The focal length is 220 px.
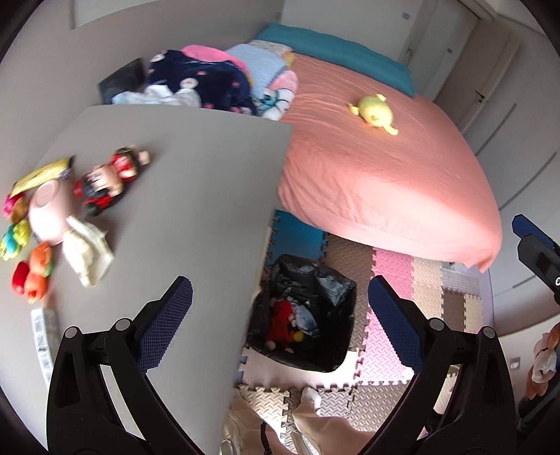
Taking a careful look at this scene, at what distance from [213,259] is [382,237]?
3.178ft

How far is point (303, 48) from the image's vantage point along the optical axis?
1265 millimetres

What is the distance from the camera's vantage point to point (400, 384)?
0.755m

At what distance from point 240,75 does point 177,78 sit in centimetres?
16.9

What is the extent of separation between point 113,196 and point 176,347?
167mm

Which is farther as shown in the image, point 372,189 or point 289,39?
point 289,39

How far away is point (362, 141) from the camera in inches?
32.45

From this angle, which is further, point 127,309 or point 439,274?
point 439,274

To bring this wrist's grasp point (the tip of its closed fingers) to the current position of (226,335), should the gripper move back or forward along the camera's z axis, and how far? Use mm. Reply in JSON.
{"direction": "forward", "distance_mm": 37}

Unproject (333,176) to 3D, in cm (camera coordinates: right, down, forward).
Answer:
(19.0, -17.3, 76.2)

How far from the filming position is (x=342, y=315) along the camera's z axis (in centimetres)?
73.4

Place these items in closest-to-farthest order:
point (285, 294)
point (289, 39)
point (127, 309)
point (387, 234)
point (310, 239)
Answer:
point (127, 309) < point (285, 294) < point (387, 234) < point (310, 239) < point (289, 39)

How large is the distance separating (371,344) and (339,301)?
35.1cm

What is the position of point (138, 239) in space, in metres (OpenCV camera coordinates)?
(-0.152, 0.016, 0.193)

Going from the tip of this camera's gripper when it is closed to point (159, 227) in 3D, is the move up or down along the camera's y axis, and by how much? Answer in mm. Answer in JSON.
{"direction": "up", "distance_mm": 31}

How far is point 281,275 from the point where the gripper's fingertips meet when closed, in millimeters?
705

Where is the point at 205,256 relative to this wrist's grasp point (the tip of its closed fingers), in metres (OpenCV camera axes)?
(-0.074, -0.003, 0.070)

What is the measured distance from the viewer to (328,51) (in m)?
1.272

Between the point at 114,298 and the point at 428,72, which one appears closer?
the point at 114,298

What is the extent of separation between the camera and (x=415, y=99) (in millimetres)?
1408

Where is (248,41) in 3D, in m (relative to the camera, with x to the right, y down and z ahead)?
(-0.241, -1.323, 1.145)

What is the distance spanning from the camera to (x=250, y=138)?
0.293 meters

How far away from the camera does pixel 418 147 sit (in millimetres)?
927

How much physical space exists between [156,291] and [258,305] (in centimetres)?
56.9

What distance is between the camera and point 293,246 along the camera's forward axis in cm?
105.2

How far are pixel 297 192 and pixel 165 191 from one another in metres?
0.656

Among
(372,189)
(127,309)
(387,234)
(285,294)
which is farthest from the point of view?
(387,234)
